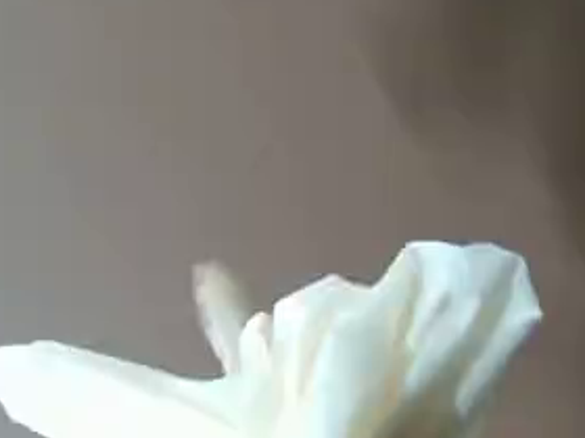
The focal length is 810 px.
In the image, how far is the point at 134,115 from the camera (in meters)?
0.322

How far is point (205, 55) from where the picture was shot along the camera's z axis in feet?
1.041

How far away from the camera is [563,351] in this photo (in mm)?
332

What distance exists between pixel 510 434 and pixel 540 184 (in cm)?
10.9

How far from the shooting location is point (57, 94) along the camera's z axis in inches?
12.69

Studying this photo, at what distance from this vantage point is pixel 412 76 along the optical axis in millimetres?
315

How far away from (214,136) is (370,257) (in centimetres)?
7.9

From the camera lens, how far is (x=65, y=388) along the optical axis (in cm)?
16.9

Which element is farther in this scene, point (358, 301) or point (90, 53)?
point (90, 53)

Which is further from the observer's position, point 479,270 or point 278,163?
point 278,163

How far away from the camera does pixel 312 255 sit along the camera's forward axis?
0.329 m

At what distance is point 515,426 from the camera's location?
0.338 metres

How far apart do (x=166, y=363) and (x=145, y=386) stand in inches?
6.98

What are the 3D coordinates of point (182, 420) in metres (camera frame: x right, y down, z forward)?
(-0.021, 0.040, 0.160)

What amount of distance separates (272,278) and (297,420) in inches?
7.24

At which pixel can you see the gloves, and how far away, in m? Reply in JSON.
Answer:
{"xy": [268, 428], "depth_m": 0.156}

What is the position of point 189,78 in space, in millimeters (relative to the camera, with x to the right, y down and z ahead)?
(-39, -54, 319)
